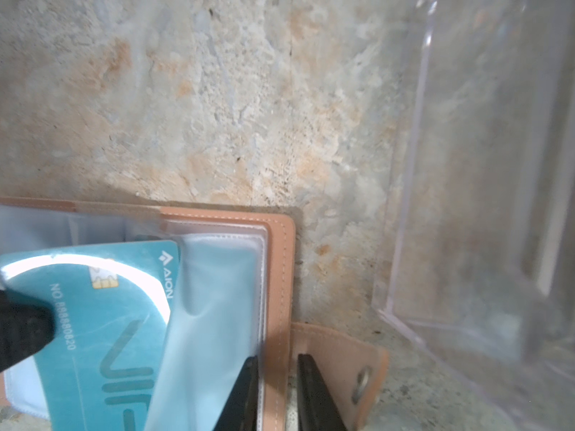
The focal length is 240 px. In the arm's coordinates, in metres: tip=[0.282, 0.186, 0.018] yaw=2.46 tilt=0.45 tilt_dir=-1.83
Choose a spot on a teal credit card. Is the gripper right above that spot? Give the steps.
Teal credit card: at (104, 286)
Where the gripper would land: (282, 362)
Gap right in the picture ≈ -0.067 m
Gap up in the picture ≈ 0.029 m
Picture right, in the arm's axes = (cos(yaw), sin(yaw)) = (cos(2.46), sin(2.46)) = (-0.777, 0.630)
Picture up, in the arm's axes = (-sin(yaw), cos(yaw)) = (-0.630, -0.777)
Move = gap right × picture right + gap up × picture up = -0.067 × (-0.777, 0.630) + 0.029 × (-0.630, -0.777) = (0.034, -0.065) m
New position = tip + move = (0.282, 0.186) + (0.034, -0.065) = (0.316, 0.121) m
Distance to move = √(0.034² + (-0.065)²) = 0.073 m
Lined up (within 0.02 m)? 0.073 ≥ 0.02, so no
